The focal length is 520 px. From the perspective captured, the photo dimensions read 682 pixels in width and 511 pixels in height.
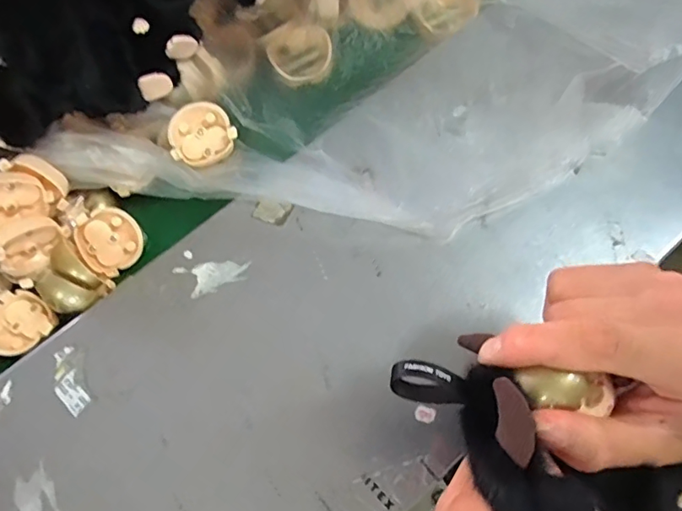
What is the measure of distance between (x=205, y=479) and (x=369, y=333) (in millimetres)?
138

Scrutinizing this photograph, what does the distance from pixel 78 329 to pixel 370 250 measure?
0.213 meters

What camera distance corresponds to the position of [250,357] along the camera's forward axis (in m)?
0.348

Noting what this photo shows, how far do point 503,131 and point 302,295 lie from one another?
0.197 m

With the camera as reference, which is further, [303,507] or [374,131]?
[374,131]

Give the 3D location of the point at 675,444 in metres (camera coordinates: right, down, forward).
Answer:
(0.138, 0.078, 0.213)

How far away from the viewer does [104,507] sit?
32.1 cm

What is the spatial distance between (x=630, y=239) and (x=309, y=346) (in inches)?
9.32

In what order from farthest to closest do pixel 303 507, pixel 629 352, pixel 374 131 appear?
pixel 374 131
pixel 303 507
pixel 629 352

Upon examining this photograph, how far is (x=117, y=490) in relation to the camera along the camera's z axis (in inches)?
12.75

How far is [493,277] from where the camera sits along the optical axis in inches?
14.16

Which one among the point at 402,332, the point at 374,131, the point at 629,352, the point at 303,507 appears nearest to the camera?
the point at 629,352

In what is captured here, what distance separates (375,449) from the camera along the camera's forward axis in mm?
324

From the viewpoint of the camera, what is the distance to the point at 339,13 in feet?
1.468

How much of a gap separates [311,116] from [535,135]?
178mm

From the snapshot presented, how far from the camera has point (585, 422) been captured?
0.202 m

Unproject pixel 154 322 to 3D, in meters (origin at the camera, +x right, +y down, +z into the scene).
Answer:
(-0.131, 0.047, 0.362)

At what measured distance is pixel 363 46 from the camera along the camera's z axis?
0.452m

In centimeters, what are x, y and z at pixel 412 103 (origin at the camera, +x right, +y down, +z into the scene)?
(5.7, -12.1, 41.0)

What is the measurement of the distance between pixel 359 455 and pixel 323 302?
0.102 metres

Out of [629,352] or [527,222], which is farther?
[527,222]

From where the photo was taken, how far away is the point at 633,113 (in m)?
0.396
